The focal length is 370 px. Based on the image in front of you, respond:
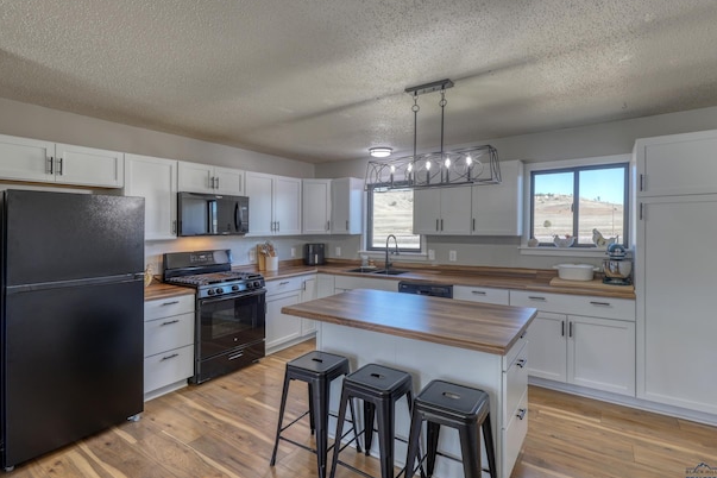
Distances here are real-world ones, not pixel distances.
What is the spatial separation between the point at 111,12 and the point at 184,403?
273 centimetres

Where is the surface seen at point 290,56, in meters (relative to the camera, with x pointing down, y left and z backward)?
(-1.05, 0.39, -2.11)

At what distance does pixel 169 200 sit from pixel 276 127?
1223 millimetres

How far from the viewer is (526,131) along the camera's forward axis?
375cm

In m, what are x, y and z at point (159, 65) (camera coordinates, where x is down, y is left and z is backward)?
(-1.05, 1.20, -2.21)

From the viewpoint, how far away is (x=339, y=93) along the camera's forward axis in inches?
105

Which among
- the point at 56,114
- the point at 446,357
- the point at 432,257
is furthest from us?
the point at 432,257

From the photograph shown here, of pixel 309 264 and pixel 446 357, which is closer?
pixel 446 357

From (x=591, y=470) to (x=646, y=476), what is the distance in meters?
0.28

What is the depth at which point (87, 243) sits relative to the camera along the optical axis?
94.5 inches

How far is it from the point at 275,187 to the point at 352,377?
10.1 feet

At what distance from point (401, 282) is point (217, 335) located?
1.92 metres

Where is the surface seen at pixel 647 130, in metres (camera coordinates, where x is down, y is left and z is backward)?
(-0.97, -2.57, -3.29)

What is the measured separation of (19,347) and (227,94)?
2.06 meters

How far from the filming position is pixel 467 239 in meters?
4.28

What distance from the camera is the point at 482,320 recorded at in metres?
2.12

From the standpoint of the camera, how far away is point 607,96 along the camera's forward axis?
2.78m

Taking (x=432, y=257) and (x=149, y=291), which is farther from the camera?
(x=432, y=257)

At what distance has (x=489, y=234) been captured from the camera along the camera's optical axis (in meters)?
3.93

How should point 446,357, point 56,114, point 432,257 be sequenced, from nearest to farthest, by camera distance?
point 446,357 < point 56,114 < point 432,257

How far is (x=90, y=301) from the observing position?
95.5 inches

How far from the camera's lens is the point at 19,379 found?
2.15 m
